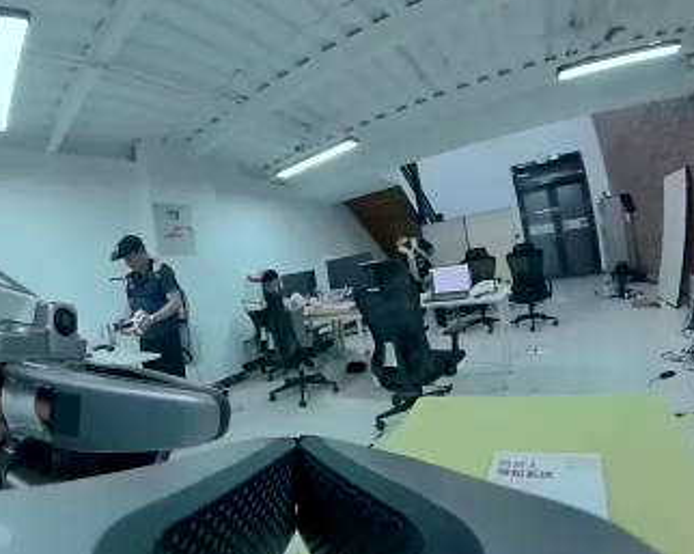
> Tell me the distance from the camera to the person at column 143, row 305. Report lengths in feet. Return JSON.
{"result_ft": 6.8}
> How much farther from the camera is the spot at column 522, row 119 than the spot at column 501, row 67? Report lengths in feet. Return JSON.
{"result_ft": 1.8}
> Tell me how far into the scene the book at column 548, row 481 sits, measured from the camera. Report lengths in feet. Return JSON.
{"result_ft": 1.4}
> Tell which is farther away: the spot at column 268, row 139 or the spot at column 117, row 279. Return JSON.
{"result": "spot at column 268, row 139"}
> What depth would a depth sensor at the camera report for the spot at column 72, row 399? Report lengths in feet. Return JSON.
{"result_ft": 0.3}
